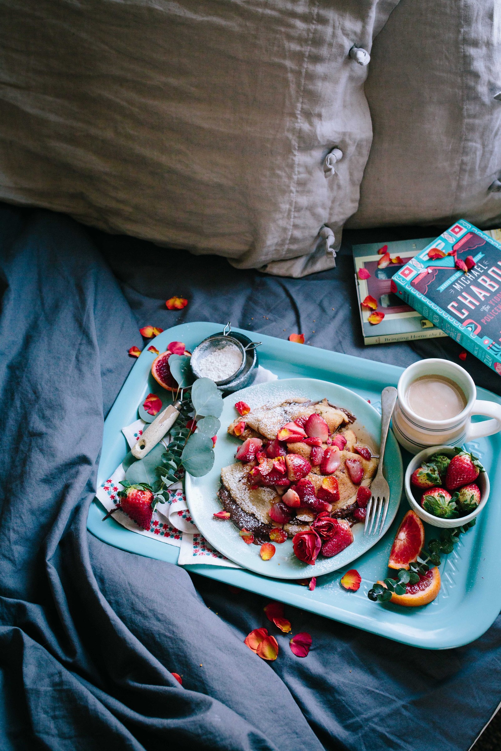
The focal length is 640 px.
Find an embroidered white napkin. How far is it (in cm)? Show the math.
Location: (170, 511)
Opposite edges: (166, 438), (179, 565)
Apparent size = sqrt((179 - 166)^2 + (565 - 438)^2) = 128 px
Actual size: about 15.5 cm
Distance = focal length * actual size / apparent size = 640 * 15.5 / 128 = 77.5 cm
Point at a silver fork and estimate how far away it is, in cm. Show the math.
Location: (380, 481)
Opposite edges: (374, 533), (389, 386)
Apparent size = sqrt((389 - 374)^2 + (533 - 386)^2) = 148 px
Actual size: about 17.2 cm
Distance = focal length * actual size / apparent size = 640 * 17.2 / 148 = 74.4 cm
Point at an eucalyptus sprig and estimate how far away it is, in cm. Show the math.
Location: (190, 441)
Opposite edges: (164, 499), (213, 381)
Apparent size = sqrt((213 - 164)^2 + (499 - 381)^2) = 128 px
Actual size: about 15.9 cm
Distance = focal length * actual size / apparent size = 640 * 15.9 / 128 = 79.5 cm
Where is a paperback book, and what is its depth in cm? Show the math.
Location: (384, 295)
Opposite edges: (378, 243), (400, 341)
Apparent size = sqrt((400 - 378)^2 + (341 - 243)^2) = 100 px
Actual size: about 14.3 cm
Distance = focal length * actual size / apparent size = 640 * 14.3 / 100 = 91.5 cm
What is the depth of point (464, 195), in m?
0.889
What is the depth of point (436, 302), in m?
0.863
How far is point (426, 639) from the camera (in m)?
0.685
